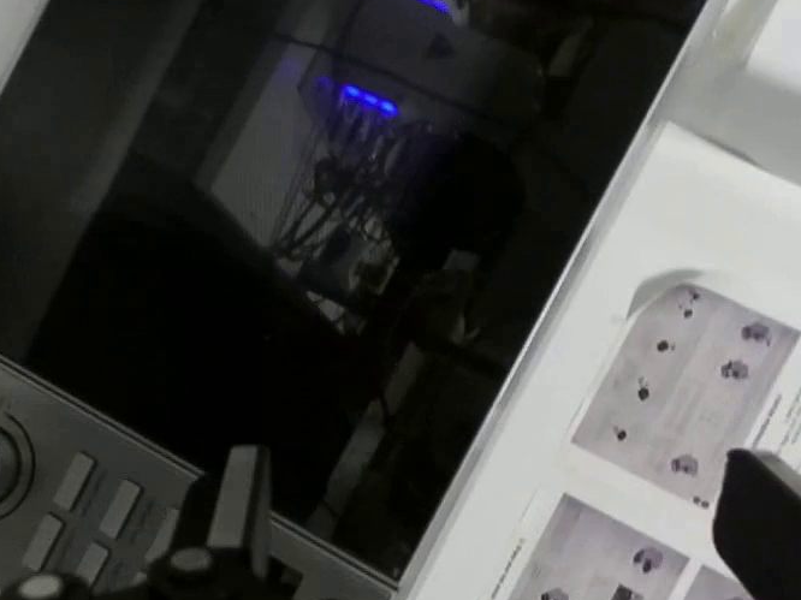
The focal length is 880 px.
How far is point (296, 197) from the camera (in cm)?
31.4
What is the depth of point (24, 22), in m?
0.355
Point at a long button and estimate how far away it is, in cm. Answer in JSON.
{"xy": [128, 493], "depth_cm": 31.4}
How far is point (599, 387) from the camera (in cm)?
71.2
